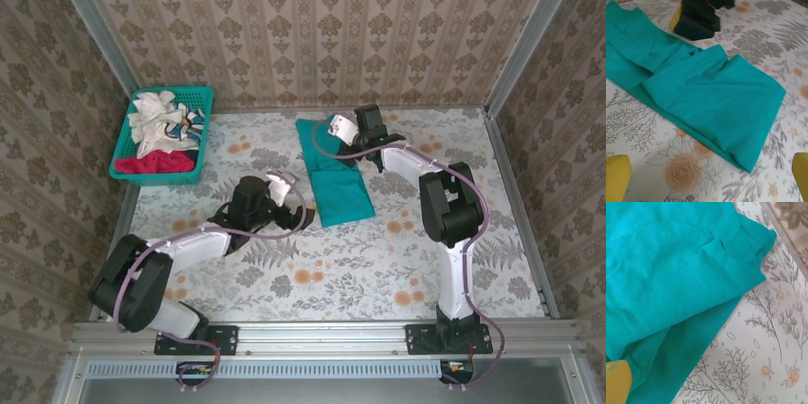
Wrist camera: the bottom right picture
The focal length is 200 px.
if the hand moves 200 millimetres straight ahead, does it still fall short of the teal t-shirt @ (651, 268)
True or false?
False.
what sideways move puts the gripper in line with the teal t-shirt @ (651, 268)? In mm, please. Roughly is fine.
55 millimetres left.
